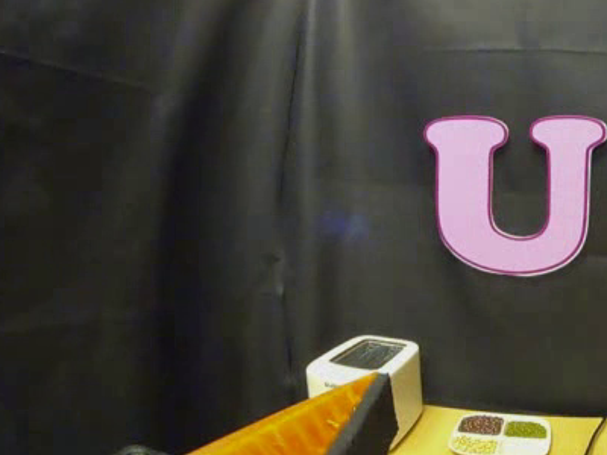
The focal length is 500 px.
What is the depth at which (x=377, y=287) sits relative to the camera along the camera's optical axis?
85.9 cm

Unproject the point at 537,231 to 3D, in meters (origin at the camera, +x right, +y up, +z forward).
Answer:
(0.354, -0.012, 0.679)

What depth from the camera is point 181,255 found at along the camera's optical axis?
793 millimetres

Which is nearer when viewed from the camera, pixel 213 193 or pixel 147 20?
pixel 147 20

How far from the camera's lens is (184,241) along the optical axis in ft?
2.613

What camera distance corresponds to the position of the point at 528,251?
0.689m

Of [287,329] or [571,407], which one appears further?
[287,329]

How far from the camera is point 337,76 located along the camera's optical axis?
2.764 feet

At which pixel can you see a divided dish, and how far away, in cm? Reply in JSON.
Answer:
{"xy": [501, 436], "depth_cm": 65.8}

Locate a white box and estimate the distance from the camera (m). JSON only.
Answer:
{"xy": [367, 358], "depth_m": 0.705}

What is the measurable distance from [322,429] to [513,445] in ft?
2.161

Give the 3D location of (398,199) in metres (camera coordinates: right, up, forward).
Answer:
(0.160, 0.054, 0.805)

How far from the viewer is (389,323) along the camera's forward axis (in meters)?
0.861

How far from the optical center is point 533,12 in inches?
24.52

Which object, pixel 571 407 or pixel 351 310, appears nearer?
pixel 571 407

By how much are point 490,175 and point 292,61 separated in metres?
0.451

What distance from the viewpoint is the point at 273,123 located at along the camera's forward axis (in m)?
0.895

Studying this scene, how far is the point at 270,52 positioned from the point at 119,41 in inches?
13.02

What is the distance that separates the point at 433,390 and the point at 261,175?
0.541 m
